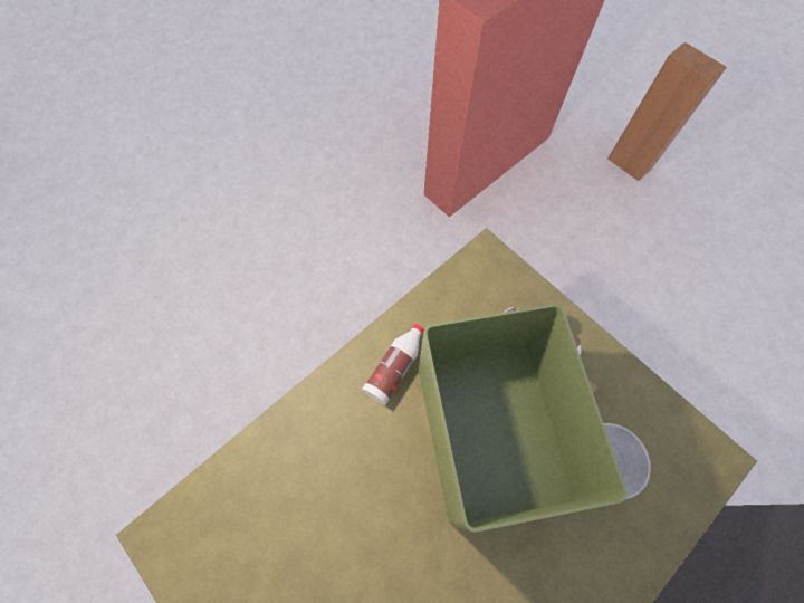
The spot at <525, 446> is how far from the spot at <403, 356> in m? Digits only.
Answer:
0.345
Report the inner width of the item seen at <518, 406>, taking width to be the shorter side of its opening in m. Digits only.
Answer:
0.274
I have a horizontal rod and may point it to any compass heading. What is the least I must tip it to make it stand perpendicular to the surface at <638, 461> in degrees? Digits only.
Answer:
29
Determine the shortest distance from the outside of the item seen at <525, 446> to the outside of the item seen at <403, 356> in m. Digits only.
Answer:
0.016
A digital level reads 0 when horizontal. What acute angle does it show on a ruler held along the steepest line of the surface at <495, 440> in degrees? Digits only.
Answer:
0
